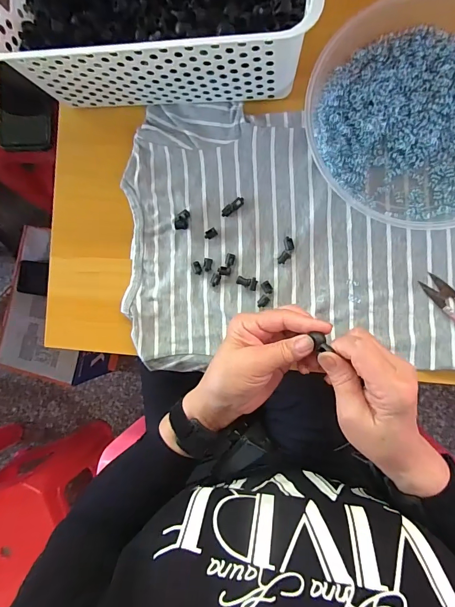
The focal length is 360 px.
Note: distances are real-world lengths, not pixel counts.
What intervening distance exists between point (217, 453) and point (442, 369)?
24.5 centimetres

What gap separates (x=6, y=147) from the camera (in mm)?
527

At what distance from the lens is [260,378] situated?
1.022ft

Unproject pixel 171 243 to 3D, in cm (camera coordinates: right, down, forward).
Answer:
(-6.4, -6.9, 41.0)

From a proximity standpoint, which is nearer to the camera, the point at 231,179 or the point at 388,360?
the point at 388,360

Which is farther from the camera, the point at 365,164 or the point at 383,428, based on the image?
the point at 365,164

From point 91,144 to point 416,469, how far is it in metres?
0.492

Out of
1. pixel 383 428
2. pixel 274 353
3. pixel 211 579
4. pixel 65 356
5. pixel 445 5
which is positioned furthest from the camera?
pixel 65 356

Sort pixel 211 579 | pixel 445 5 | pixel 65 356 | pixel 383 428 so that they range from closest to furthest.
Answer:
pixel 211 579 → pixel 383 428 → pixel 445 5 → pixel 65 356

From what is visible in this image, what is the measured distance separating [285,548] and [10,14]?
1.755ft

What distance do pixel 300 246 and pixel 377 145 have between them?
127 mm

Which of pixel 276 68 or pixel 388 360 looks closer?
pixel 388 360

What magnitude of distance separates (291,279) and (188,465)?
21.6 centimetres

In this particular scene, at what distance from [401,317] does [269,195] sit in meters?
0.193

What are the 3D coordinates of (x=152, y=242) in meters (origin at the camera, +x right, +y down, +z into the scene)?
(-0.086, -0.071, 0.411)

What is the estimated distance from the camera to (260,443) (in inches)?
13.76

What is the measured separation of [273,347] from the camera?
1.041 ft

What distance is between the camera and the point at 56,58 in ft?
1.062

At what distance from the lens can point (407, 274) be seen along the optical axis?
1.236 ft

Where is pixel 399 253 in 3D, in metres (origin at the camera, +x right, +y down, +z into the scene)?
(0.183, -0.053, 0.378)

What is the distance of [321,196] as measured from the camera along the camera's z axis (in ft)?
1.265

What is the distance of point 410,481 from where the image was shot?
29.3 cm

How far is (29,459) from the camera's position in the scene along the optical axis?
986mm
